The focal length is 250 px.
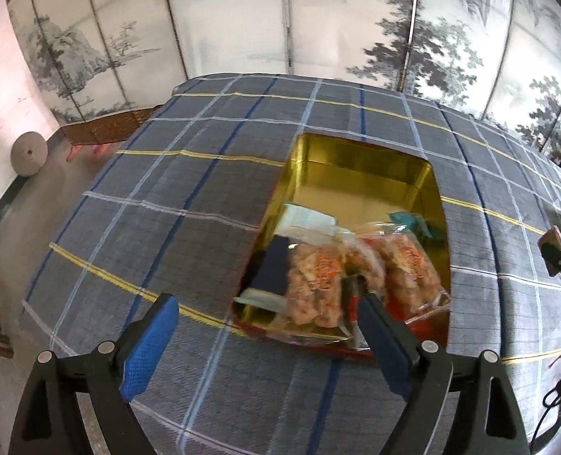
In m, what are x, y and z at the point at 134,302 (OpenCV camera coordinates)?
(-0.154, 0.080, 0.217)

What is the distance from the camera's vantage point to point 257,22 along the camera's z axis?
0.738 metres

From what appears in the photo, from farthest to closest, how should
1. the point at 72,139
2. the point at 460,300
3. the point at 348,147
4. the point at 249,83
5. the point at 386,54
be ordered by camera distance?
the point at 72,139
the point at 386,54
the point at 249,83
the point at 348,147
the point at 460,300

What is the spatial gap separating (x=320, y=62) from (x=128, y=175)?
0.912m

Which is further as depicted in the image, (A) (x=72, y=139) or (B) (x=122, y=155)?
(A) (x=72, y=139)

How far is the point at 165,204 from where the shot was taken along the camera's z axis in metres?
0.294

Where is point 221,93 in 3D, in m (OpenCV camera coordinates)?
(-0.129, -0.301, 0.480)

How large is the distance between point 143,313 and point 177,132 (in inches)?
12.80

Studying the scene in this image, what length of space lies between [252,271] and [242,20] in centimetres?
104.9

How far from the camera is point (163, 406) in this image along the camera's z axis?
15.4cm

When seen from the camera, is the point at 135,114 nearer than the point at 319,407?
No

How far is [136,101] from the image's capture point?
1124mm

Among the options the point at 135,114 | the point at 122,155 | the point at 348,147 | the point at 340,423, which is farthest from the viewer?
the point at 135,114

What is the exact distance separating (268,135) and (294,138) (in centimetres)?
4.1

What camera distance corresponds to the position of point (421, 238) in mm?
238

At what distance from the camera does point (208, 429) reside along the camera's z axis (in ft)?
0.477

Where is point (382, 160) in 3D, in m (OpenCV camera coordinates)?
(0.131, -0.086, 0.286)

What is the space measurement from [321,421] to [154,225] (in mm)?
280

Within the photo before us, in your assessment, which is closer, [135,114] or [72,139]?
[135,114]

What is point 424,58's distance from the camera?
67.9 centimetres

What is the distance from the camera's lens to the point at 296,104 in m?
0.433

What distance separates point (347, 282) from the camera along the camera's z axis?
0.178 meters

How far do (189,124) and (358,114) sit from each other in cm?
31.9
